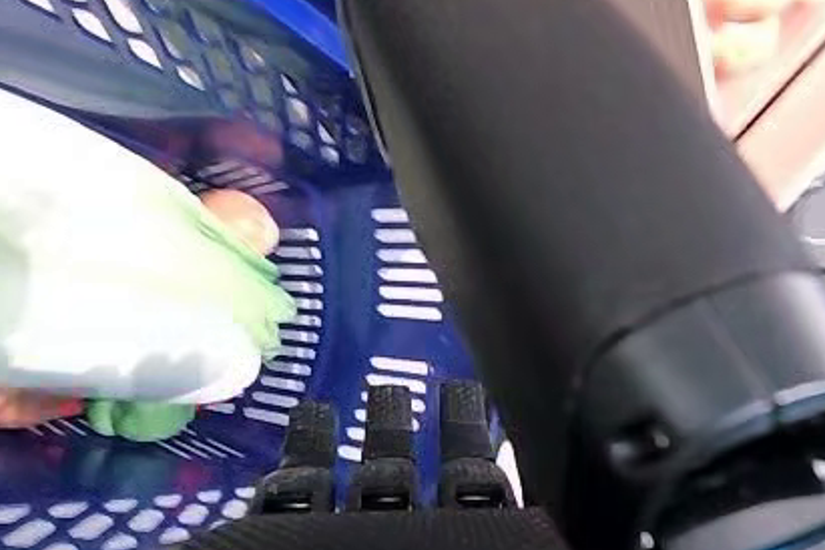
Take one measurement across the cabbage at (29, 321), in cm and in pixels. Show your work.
Physical size ≈ 8.3 cm
Edges: (16, 386), (44, 248)
Size in pixels = √((44 - 16)² + (386 - 248)²) = 141 px
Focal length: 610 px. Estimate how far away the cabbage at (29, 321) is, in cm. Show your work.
Depth = focal length × physical size / size in pixels = 610 × 8.3 / 141 = 35.9 cm
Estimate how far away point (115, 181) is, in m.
0.389
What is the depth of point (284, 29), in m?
0.300
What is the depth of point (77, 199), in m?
0.368
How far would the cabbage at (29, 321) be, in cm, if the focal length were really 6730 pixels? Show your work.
Depth = focal length × physical size / size in pixels = 6730 × 8.3 / 141 = 396.2 cm
